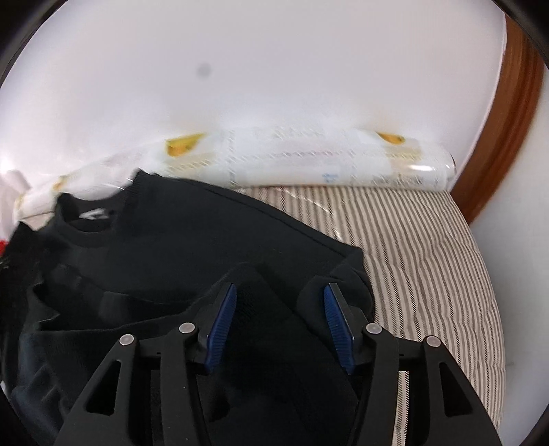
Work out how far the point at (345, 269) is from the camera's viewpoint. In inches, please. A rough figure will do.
That's 6 in.
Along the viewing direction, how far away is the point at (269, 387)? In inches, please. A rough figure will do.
Its depth is about 4 in.
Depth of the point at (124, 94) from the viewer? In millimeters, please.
Roughly 172 mm from the viewpoint.
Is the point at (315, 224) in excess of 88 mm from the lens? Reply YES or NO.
YES
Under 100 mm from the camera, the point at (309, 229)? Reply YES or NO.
NO
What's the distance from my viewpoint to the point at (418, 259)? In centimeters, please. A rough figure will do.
Depth: 19 cm.
